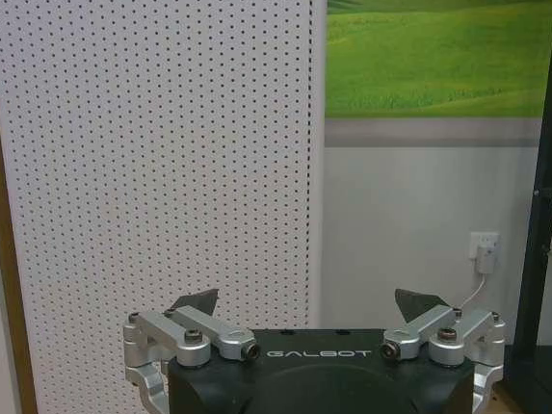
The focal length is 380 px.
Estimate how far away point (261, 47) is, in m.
0.59
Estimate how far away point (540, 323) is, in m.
1.19
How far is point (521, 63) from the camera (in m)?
1.05
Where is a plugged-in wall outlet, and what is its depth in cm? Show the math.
Position in the image: (480, 238)
Edges: (469, 245), (497, 245)
Apparent size = 497 - 469 = 28 px
True size ≈ 8.1 cm
Distance = focal length · true size / apparent size = 380 · 8.1 / 28 = 109.9 cm
